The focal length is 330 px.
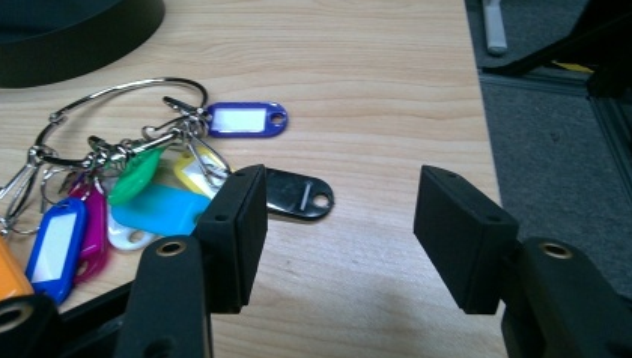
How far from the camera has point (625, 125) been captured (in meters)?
1.07

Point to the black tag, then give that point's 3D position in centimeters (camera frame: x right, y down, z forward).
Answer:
(298, 196), at (-0.8, 0.8, 14.6)

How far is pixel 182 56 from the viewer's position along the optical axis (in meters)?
0.22

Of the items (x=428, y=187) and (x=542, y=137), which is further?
(x=542, y=137)

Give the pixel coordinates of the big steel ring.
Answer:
(121, 112)

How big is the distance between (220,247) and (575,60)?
1.53 meters

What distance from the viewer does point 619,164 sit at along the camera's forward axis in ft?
3.23

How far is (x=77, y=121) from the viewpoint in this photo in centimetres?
18.9

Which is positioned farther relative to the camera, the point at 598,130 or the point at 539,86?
the point at 539,86

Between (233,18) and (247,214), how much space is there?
0.733ft

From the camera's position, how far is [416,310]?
0.12 meters

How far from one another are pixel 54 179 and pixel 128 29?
0.12 metres

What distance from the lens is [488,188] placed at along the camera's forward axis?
0.488 feet

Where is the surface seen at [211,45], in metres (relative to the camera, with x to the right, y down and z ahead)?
(-0.074, -0.094, 0.230)

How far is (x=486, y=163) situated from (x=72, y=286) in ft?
0.62

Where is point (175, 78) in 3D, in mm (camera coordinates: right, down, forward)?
(-87, -62, 202)

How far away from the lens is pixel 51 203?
15.3 cm

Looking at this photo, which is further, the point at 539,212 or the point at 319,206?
the point at 539,212

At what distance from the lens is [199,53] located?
226mm
